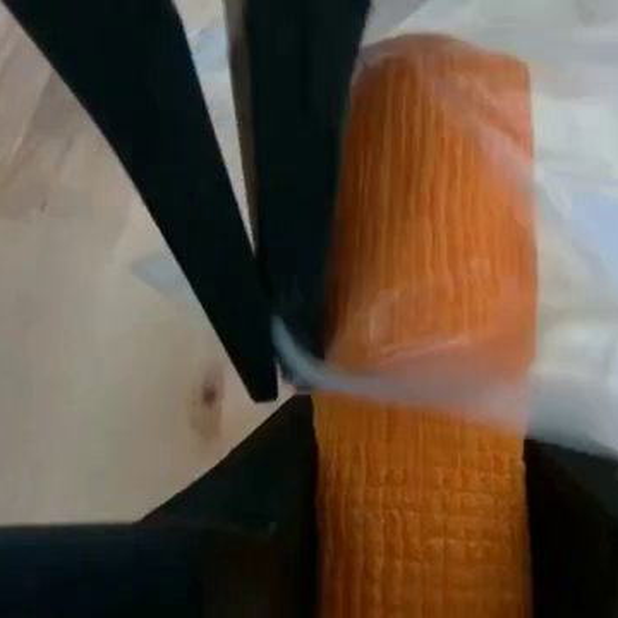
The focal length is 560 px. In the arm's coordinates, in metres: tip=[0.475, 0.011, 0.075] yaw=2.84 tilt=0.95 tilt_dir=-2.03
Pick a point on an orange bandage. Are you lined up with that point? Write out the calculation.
Orange bandage: pixel (430, 258)
Going straight down, the gripper lands at: (408, 406)
Gap right in the picture ≈ -0.007 m (measured in the arm's xy plane; from this camera angle, the point appears right of the landing spot)
Gap up in the picture ≈ 0.006 m
Picture right, in the arm's axes = (cos(yaw), sin(yaw)) = (cos(2.84), sin(2.84)) = (-0.955, 0.297)
Picture up, in the arm's axes = (-sin(yaw), cos(yaw)) = (-0.297, -0.955)
Move = gap right * picture right + gap up * picture up = -0.007 * (-0.955, 0.297) + 0.006 * (-0.297, -0.955) = (0.005, -0.008) m
Target = tip + move = (0.475, 0.011) + (0.005, -0.008) = (0.480, 0.003) m
Distance to move = sqrt(0.005^2 + (-0.008)^2) = 0.009 m
Lined up (within 0.02 m)? 0.009 < 0.02, so yes
